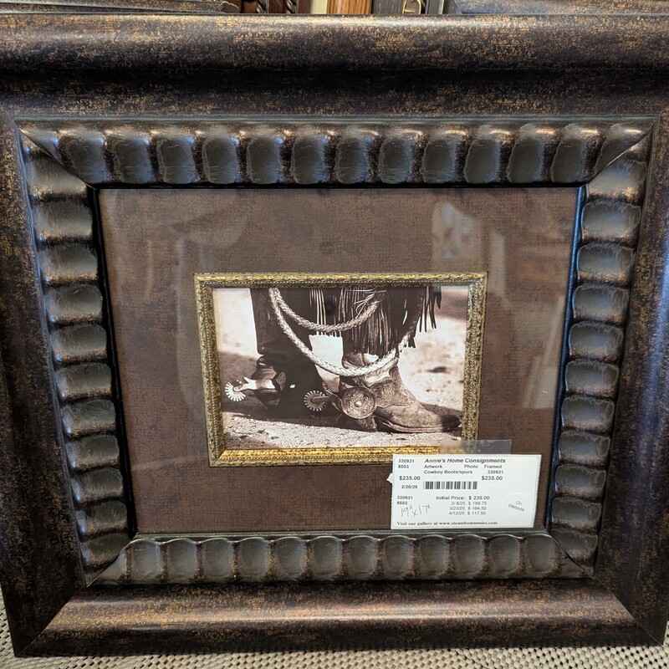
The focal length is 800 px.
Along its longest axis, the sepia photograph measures 18.6 cm.
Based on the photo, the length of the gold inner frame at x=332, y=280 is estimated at 20.3 cm.
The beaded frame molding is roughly 39.7 cm across.
